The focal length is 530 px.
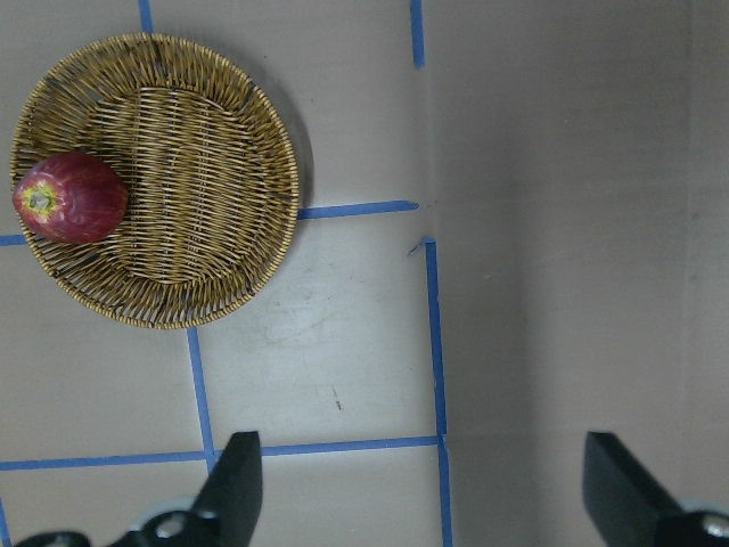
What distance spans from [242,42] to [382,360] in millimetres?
321

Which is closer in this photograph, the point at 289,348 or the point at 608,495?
the point at 608,495

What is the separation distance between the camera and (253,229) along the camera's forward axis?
0.491 metres

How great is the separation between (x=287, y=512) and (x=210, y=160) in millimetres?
371

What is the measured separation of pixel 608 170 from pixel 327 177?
0.844 feet

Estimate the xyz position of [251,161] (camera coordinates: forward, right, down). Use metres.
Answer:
(0.482, -0.112, -0.101)

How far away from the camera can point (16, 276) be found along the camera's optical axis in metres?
0.517

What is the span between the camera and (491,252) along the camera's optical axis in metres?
0.504

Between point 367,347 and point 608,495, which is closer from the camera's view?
point 608,495

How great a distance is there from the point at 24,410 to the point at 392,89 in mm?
491

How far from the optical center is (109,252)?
1.642ft

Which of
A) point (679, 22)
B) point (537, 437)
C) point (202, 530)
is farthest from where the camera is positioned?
point (537, 437)

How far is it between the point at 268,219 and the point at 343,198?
0.235ft

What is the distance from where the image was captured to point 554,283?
50.8cm

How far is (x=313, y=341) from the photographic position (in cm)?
52.5

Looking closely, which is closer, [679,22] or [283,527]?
[679,22]

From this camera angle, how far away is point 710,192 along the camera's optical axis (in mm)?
487

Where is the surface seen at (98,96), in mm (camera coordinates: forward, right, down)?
(467, -243, -156)

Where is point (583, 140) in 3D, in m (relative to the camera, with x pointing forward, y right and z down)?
(0.480, 0.189, -0.120)

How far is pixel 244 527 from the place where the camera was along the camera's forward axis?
0.413ft

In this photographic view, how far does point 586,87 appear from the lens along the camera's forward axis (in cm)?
47.1

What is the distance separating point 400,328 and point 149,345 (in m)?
0.250

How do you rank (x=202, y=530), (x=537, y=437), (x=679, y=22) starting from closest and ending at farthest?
(x=202, y=530) < (x=679, y=22) < (x=537, y=437)
